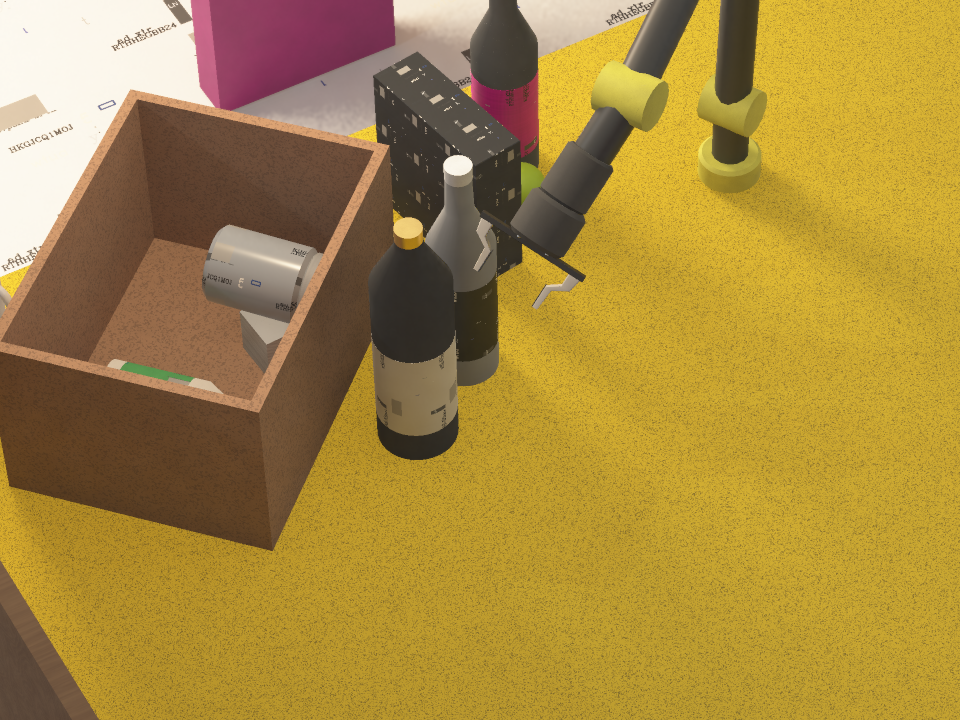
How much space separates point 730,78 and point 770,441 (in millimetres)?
425

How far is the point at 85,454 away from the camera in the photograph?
12.087 ft

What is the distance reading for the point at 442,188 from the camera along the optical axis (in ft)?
12.808

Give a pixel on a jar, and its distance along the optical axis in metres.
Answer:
[258,272], 3.780 metres

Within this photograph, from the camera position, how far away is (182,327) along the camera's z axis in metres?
3.916

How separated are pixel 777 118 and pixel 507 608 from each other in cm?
78.8

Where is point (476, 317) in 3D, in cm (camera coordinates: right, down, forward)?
(-0.4, -4.5, 377.6)

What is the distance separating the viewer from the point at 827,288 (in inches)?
155.14

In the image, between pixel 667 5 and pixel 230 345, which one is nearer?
pixel 667 5

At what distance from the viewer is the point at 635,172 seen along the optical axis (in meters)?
4.069

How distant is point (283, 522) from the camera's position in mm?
3718

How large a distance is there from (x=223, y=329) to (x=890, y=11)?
929 mm

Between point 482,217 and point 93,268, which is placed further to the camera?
point 93,268

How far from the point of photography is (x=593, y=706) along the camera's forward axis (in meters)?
3.559

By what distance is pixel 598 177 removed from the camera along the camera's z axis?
11.735ft

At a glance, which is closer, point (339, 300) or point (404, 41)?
point (339, 300)

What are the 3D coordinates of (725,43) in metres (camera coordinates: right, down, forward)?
(0.271, -0.349, 3.899)

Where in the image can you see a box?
(440, 132)

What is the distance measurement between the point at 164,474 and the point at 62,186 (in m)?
1.811
